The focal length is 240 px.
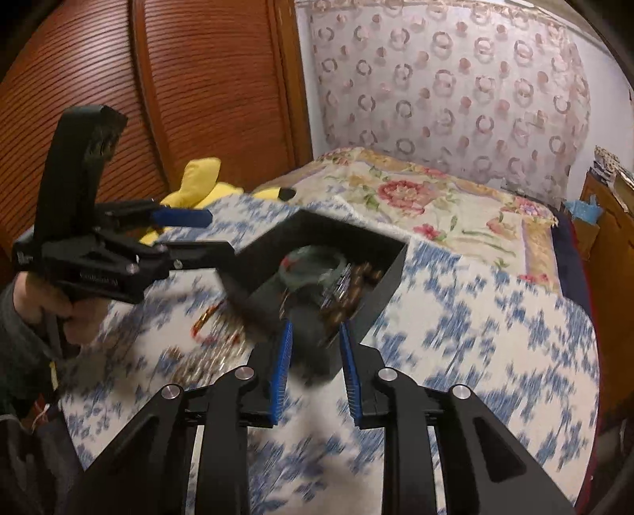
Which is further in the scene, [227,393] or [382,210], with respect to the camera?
[382,210]

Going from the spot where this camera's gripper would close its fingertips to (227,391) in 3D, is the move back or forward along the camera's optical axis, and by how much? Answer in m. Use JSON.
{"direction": "back", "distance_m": 0.063}

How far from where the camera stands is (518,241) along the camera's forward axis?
2.229 feet

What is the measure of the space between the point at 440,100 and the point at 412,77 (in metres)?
0.27

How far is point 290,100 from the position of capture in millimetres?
1081

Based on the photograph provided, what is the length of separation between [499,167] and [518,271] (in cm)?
135.5

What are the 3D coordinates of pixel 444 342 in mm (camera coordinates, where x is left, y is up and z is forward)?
(-116, -68, 191)

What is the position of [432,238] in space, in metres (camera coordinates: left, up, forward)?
(-0.386, 0.096, 0.739)

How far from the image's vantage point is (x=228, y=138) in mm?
903

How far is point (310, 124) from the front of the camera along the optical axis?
200.1 centimetres

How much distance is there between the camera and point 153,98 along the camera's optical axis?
54.5 centimetres

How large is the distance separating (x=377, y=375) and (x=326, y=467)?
0.12m

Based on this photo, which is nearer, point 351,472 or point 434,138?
point 351,472

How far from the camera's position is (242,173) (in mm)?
1042

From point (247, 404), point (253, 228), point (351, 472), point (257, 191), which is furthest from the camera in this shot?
point (257, 191)

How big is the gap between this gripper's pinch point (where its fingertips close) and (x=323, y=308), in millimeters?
84

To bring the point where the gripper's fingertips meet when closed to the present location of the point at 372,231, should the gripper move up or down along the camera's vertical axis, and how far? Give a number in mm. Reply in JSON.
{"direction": "up", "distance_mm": 71}

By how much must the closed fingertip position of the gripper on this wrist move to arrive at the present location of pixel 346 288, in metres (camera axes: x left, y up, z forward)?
(-0.027, 0.018, 0.090)

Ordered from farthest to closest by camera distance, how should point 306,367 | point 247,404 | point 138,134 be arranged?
1. point 138,134
2. point 306,367
3. point 247,404

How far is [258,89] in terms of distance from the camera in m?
0.91

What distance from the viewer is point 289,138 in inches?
47.66

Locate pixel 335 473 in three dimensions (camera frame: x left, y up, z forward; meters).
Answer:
(-0.014, -0.143, 0.124)

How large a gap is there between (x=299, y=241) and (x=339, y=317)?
0.432ft

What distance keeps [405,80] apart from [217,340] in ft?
6.71

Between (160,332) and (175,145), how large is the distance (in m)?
0.79

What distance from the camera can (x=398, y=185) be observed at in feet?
3.43

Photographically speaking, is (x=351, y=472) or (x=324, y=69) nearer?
(x=351, y=472)
